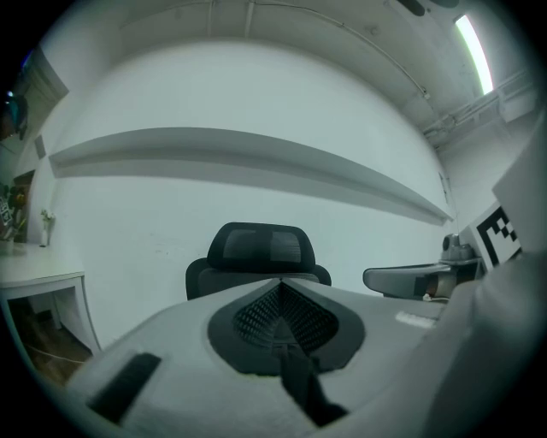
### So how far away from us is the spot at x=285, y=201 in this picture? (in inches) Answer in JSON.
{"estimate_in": 23.4}

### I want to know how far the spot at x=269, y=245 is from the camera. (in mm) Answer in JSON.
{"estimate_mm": 480}

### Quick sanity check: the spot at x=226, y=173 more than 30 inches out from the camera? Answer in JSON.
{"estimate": false}

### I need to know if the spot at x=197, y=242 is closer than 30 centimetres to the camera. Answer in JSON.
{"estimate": false}

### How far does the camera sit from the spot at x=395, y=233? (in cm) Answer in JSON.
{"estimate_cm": 75.7}

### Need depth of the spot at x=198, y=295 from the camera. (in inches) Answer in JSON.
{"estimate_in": 15.3}

